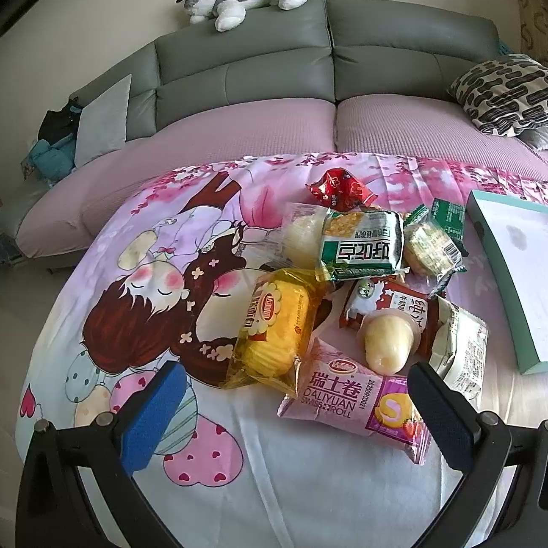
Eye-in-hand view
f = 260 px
<question>Tell me whether the teal tray at [503, 293] is left or right of the yellow cake pack at [276, 331] in the image.</question>
<answer>Right.</answer>
<question>How does the cartoon-printed cloth at [128, 269] compare with the pink roll pack at [352, 400] in distance from the camera? Answer farther or closer.</question>
<answer>Farther.</answer>
<question>is the yellow cake pack at [276, 331] farther from the camera than the cartoon-printed cloth at [128, 269] or closer? one word please</question>
<answer>Closer.</answer>
<question>Is the width of the yellow cake pack at [276, 331] over 3 cm?</question>
<answer>Yep.</answer>
<question>If the red pack at [339, 188] were picked up and set down at the teal tray at [503, 293], which way would it have moved across the image: left or right?</question>
<answer>Right.</answer>
